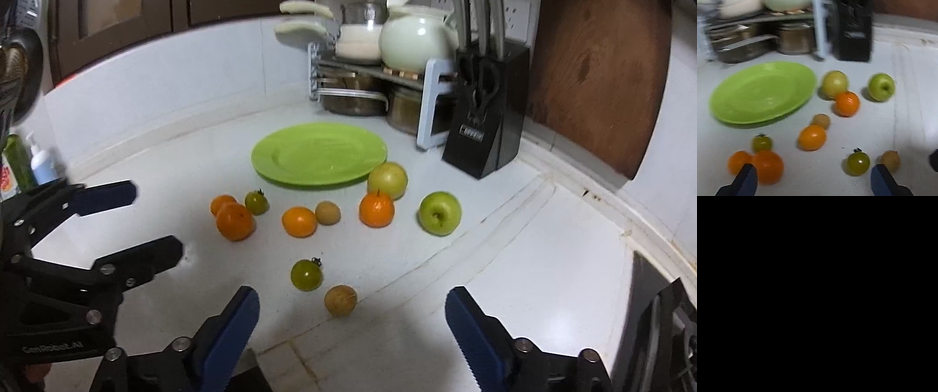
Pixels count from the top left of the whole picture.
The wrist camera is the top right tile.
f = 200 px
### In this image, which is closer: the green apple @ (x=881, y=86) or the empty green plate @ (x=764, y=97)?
the green apple

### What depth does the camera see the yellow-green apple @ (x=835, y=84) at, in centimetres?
34.4 cm

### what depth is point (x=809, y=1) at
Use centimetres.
44.7 cm

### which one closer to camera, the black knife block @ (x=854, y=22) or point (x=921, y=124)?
point (x=921, y=124)

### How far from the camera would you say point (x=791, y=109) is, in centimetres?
32.2 cm

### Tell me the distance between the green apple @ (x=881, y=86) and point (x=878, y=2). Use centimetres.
34.7 cm

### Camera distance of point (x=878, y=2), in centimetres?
53.6 cm

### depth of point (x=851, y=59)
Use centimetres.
49.5 cm

